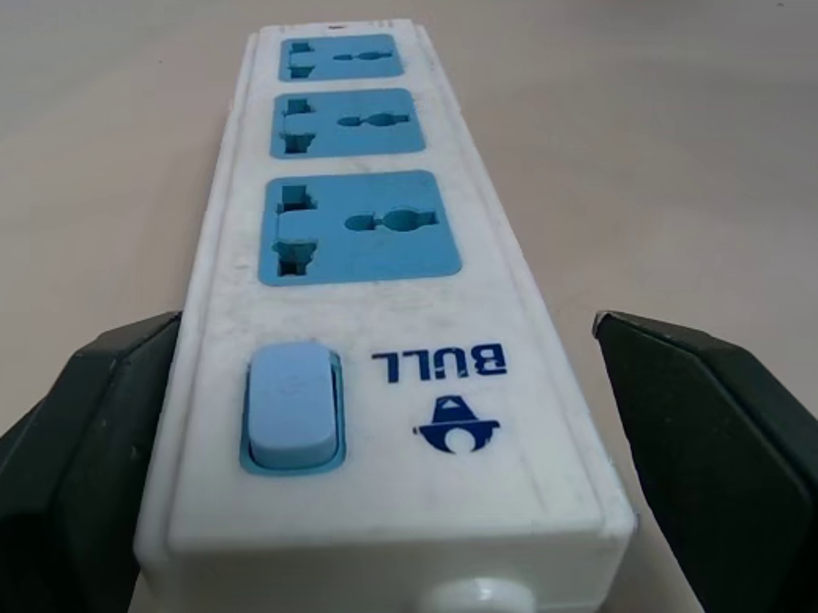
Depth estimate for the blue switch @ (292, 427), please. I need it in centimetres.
approx. 7.2 centimetres
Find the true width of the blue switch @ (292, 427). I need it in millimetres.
approx. 11 millimetres
